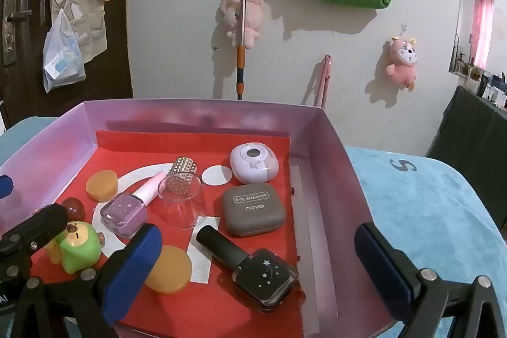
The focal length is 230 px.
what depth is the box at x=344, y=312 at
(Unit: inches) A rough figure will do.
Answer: 5
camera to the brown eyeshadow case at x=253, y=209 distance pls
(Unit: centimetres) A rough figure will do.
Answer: 18
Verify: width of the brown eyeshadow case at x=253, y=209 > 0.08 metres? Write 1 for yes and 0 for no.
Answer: 0
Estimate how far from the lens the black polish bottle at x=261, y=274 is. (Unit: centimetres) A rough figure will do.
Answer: 13
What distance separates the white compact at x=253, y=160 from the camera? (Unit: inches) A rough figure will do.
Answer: 9
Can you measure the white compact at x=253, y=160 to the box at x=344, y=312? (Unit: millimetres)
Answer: 156
